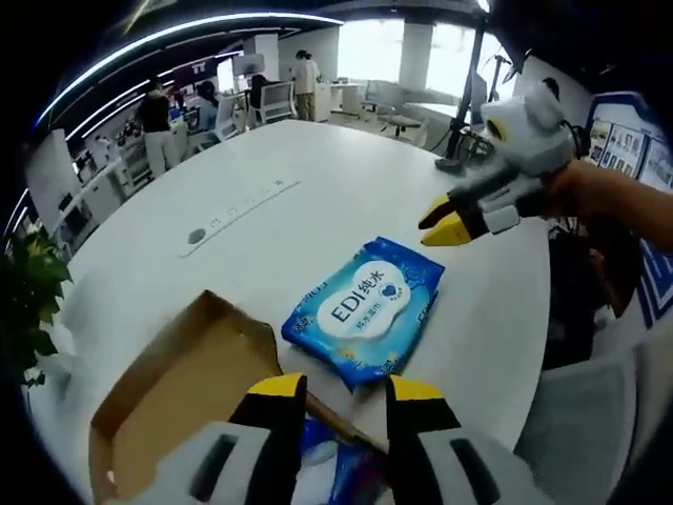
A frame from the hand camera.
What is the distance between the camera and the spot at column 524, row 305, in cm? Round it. 27 centimeters.
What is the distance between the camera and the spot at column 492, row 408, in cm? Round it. 19 centimeters.
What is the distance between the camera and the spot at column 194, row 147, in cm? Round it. 175 centimeters.
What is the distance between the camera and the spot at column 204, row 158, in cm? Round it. 60 centimeters.
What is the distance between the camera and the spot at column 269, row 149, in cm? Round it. 59 centimeters.
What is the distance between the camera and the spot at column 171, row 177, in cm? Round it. 54 centimeters.
